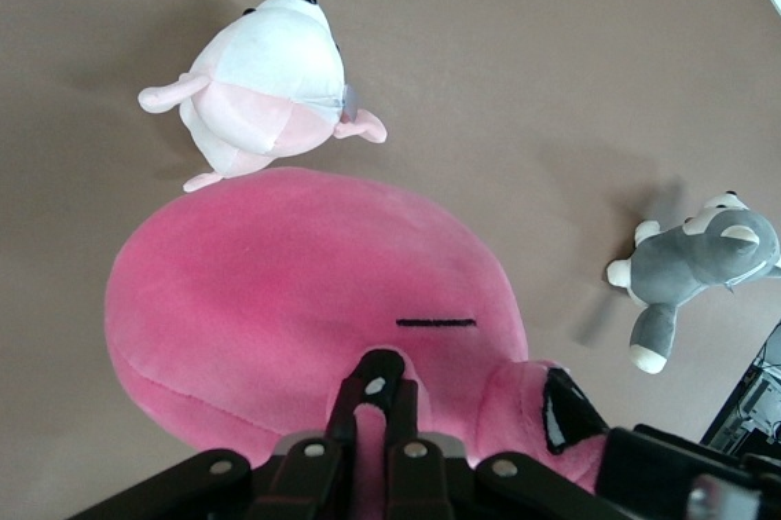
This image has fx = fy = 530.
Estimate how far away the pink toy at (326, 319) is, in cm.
19.4
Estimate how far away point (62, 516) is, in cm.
53.5
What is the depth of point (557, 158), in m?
0.670
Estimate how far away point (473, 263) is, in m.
0.205
